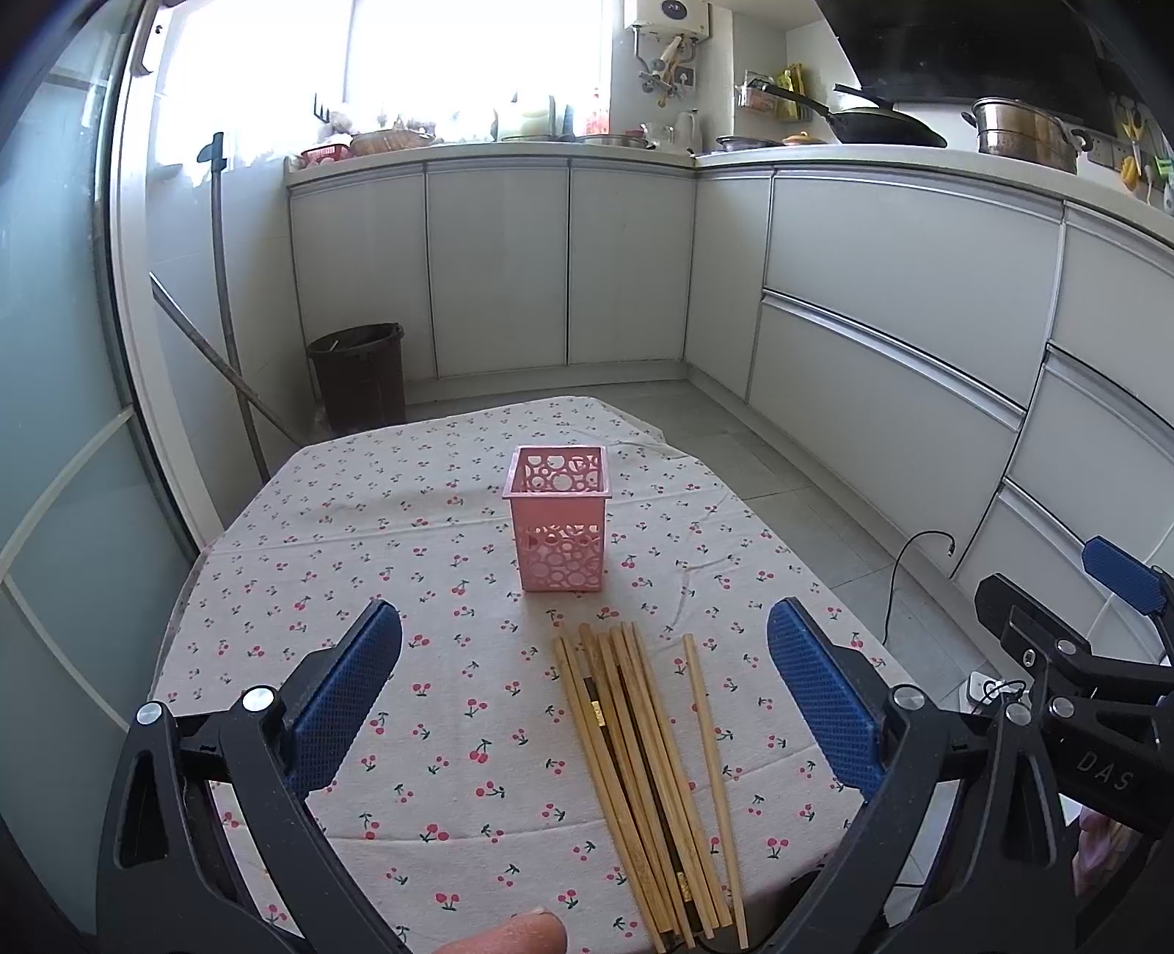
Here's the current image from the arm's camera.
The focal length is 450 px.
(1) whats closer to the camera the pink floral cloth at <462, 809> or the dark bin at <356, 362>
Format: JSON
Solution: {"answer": "pink floral cloth"}
